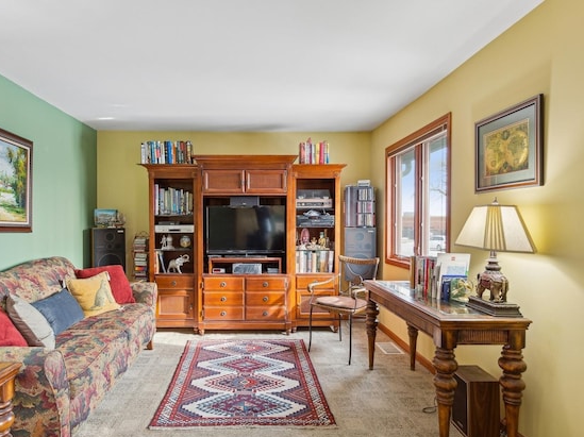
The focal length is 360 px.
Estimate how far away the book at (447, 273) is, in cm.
235.2
